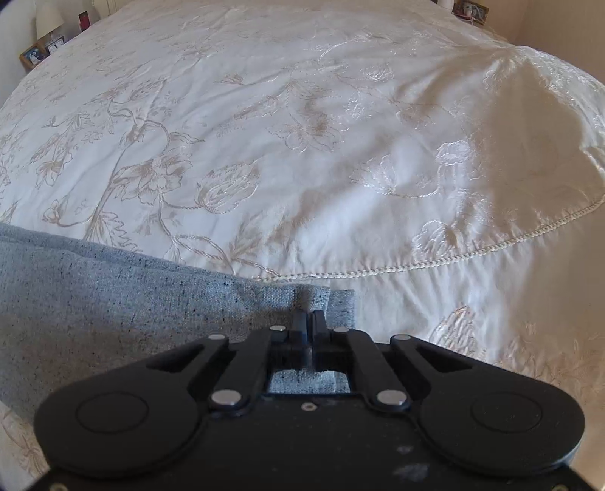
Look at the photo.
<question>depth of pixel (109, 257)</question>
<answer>7.3 in</answer>
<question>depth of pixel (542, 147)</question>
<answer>8.7 in</answer>
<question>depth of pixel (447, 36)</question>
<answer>17.9 in</answer>
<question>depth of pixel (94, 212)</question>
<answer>8.2 in</answer>
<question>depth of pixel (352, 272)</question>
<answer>7.9 in</answer>
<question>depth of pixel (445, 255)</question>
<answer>8.1 in</answer>
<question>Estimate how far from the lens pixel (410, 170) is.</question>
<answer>9.9 in</answer>
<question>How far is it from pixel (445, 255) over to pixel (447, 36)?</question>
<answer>23.5 in</answer>
